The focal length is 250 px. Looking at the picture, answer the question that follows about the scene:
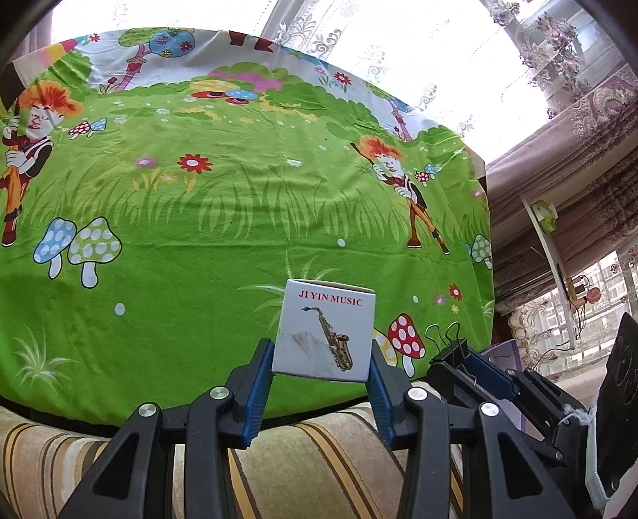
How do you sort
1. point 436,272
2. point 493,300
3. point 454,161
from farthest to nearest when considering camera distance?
point 454,161, point 493,300, point 436,272

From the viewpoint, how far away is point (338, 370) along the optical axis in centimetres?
9.4

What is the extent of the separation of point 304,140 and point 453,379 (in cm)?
35.1

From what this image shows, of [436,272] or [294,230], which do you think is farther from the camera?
[436,272]

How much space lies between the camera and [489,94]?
55.8 cm

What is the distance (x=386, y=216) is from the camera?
35.0 cm

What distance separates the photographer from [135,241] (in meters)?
0.179

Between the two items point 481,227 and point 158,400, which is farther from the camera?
point 481,227

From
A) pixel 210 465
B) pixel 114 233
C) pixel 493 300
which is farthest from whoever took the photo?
pixel 493 300

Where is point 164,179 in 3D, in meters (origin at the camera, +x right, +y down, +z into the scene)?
(-0.159, -0.085, 0.217)

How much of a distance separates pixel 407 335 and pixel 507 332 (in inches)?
68.22

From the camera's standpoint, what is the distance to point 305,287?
0.346ft

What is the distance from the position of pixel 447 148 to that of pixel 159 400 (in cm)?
62.7

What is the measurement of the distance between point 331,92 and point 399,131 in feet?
0.603

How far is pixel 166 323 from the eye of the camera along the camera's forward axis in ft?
0.542

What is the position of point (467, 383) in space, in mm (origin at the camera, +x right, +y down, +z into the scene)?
(86, 69, 114)

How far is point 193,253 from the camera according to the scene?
0.201 metres

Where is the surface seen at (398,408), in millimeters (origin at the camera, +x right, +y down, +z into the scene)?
(26, 47, 68)

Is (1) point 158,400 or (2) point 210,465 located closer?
(2) point 210,465

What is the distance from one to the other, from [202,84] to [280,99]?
0.143 m

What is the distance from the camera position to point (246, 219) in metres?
0.241

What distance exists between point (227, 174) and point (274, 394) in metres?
0.225

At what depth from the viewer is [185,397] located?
0.147m
